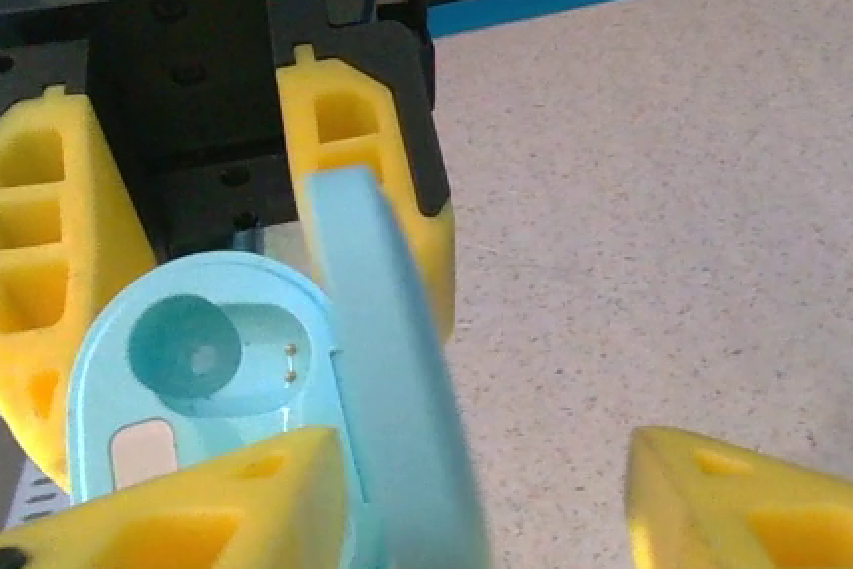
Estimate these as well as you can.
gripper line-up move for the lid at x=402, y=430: 0.9 cm left, 1.4 cm up.
